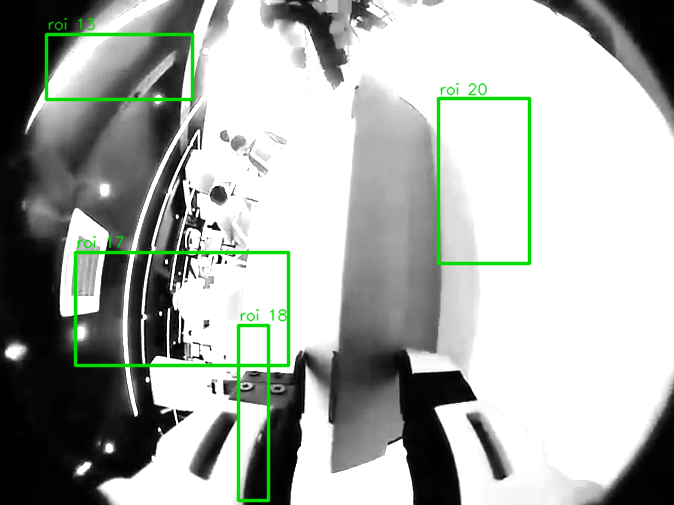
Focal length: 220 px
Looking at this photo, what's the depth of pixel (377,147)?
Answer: Its depth is about 5.2 inches.
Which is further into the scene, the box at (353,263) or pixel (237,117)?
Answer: Pixel (237,117) lies farther out.
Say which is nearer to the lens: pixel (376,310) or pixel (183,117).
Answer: It's pixel (376,310).
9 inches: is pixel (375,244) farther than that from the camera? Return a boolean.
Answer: False
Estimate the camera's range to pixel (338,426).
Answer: 3.6 inches from the camera.
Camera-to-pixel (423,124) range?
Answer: Estimated at 7.1 inches.
